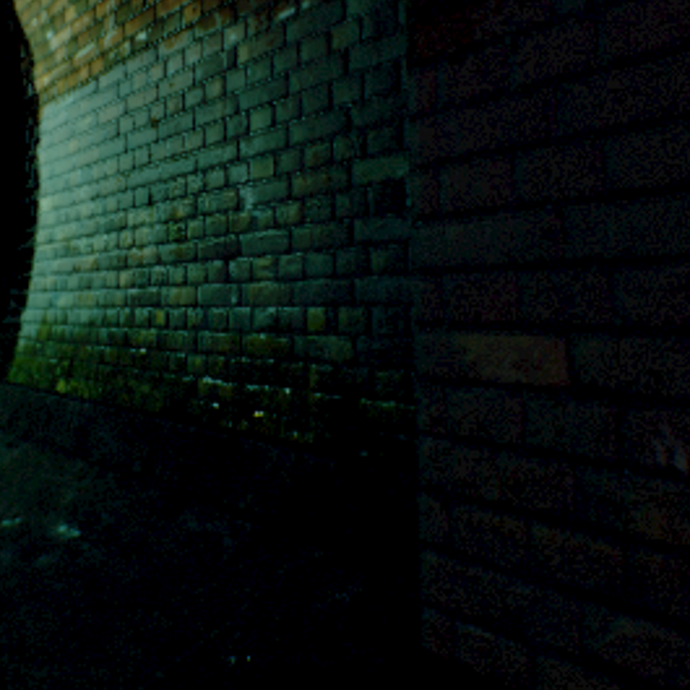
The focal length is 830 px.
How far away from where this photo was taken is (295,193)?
2.87 metres

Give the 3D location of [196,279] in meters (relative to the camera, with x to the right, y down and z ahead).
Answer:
(-0.62, -0.28, 3.37)

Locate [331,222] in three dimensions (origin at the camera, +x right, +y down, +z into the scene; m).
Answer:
(-0.06, -0.42, 2.74)

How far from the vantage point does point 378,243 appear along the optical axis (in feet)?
8.48

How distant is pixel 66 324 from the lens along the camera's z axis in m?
4.37

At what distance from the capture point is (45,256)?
4583mm

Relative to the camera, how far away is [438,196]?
4.86 feet

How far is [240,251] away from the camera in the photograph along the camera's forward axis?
10.3ft

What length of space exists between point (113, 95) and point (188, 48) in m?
0.73

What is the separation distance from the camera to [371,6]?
8.33 ft

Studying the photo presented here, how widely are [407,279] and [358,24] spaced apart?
0.84 metres

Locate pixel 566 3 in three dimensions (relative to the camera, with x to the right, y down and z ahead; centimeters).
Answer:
(33, -53, 127)

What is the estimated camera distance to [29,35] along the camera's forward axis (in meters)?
4.63

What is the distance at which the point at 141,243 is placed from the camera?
3.71m

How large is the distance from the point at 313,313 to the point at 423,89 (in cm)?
140
